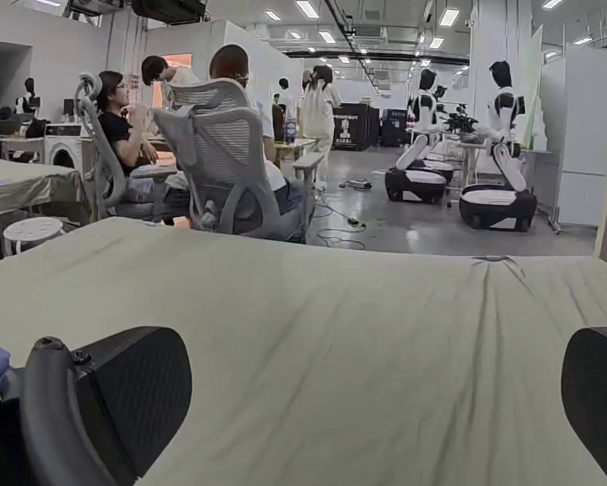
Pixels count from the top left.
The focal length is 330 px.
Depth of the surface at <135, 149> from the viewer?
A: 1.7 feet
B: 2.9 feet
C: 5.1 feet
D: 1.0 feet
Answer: C
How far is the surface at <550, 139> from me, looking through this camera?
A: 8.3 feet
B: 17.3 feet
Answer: A
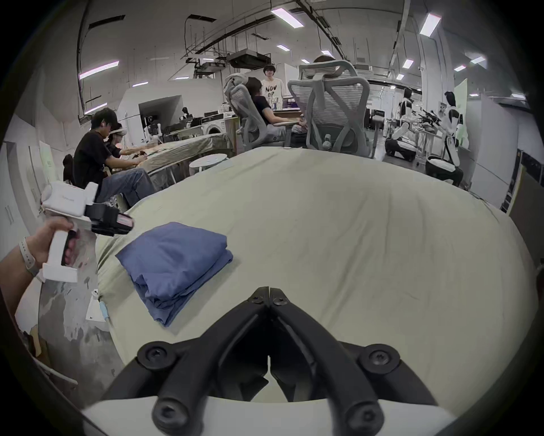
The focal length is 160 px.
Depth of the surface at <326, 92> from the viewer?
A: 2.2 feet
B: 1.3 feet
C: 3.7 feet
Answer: A
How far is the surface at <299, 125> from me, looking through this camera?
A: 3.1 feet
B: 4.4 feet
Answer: B
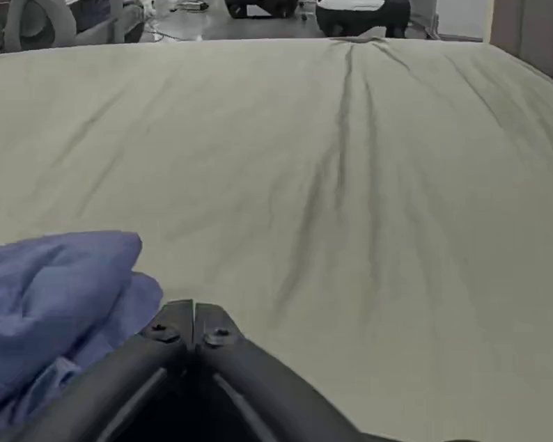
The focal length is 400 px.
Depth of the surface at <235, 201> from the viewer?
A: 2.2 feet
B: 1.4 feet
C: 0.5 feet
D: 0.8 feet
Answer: B
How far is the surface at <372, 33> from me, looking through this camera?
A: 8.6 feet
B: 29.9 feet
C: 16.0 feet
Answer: A
